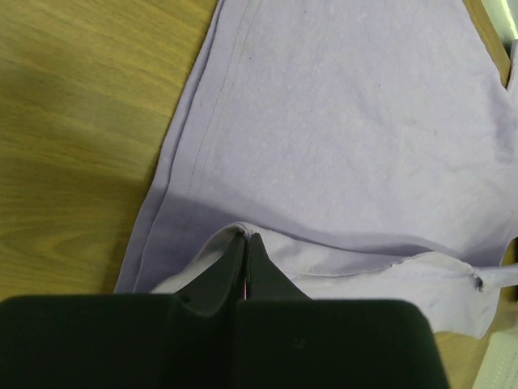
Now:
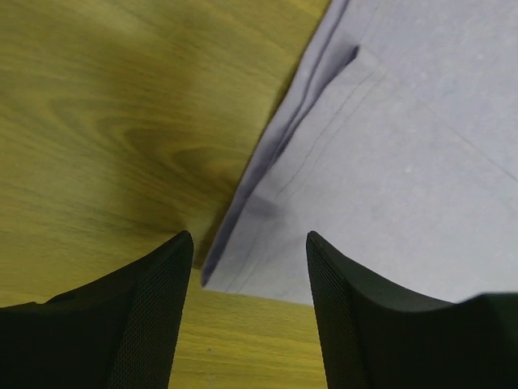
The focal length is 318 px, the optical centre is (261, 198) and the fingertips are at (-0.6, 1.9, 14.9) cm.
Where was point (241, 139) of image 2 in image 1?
[120, 220]
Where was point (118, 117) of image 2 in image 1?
out of view
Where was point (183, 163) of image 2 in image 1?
[66, 251]
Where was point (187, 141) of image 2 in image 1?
[66, 232]
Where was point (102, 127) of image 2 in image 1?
out of view
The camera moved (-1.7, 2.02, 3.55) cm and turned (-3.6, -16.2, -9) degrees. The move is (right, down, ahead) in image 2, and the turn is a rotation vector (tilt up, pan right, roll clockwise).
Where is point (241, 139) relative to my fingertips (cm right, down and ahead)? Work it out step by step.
Same point in image 1: (120, 220)
Lens distortion: small
Without the rotation = (120, 220) rotated by (3.6, 16.2, 9) degrees = (218, 185)
Parallax in y = 185 - 139 = 46 px
Pixels from centre = 185 - 198 = -13 px
Depth = (focal length · move down - pixels from centre · move ahead) / parallax = (318 · 2.02 - (-13) · 3.55) / 46 = (642.36 - (-46.15)) / 46 = 688.51 / 46 = 15.0 cm
Right of the camera = (x - centre x) · depth / focal length = (241 - 261) · 15.0 / 318 = -0.9 cm
Down from the camera = (y - centre y) · depth / focal length = (139 - 198) · 15.0 / 318 = -2.8 cm
Offset = (right, down, depth) - fingertips = (-0.9, -2.8, 15.0) - (-0.6, 1.9, 14.9) = (-0.3, -4.7, 0.1) cm
Between the fingers? no
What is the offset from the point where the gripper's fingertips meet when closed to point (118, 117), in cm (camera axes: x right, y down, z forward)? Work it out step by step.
Same point in image 1: out of view, so can't triangulate
Depth ≈ 13.0 cm
Right of the camera = (x - centre x) · depth / focal length = (118 - 261) · 13.0 / 318 = -5.8 cm
Down from the camera = (y - centre y) · depth / focal length = (117 - 198) · 13.0 / 318 = -3.3 cm
Offset = (right, down, depth) - fingertips = (-5.8, -3.3, 13.0) - (-0.6, 1.9, 14.9) = (-5.2, -5.2, -1.9) cm
Between the fingers? no
